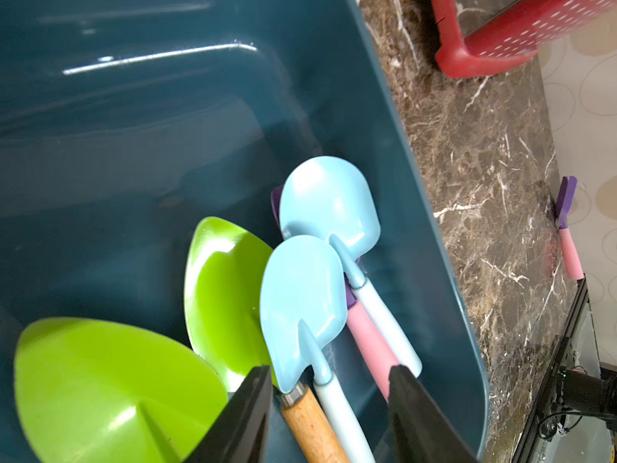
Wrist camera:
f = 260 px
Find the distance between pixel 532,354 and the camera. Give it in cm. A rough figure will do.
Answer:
Around 43 cm
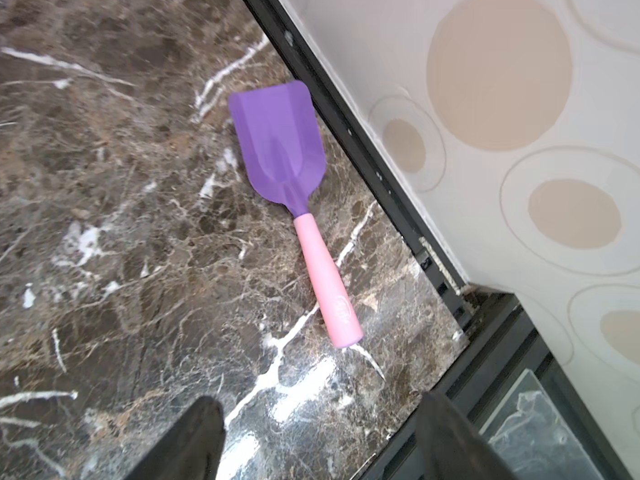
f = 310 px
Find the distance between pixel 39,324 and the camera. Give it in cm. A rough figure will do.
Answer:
Around 20 cm
